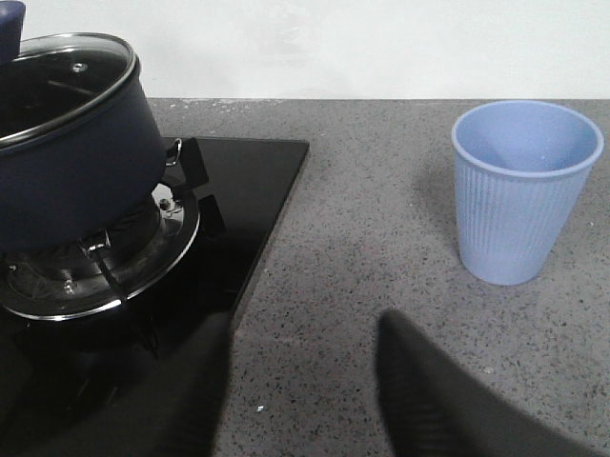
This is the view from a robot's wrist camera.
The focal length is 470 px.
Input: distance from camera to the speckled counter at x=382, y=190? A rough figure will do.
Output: 43 cm
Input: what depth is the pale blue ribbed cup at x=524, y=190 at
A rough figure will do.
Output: 26 cm
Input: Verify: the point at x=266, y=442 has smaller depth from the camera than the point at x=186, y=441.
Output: no
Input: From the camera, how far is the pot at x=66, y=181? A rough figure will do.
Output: 29 cm
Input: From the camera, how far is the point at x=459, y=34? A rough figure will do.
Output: 48 cm
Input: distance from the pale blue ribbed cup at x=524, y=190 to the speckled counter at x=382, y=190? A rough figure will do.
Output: 18 cm
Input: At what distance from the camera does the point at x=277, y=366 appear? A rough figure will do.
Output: 31 cm
